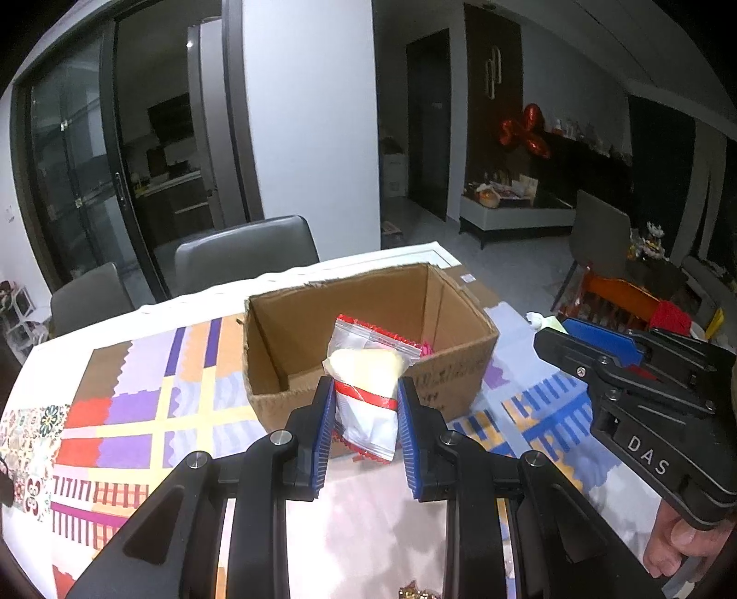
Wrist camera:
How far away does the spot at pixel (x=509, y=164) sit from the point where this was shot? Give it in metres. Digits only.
2.2
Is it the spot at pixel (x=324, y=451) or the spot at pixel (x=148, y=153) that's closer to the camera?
spot at pixel (x=324, y=451)
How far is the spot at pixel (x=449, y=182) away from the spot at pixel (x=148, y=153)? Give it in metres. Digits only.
3.6
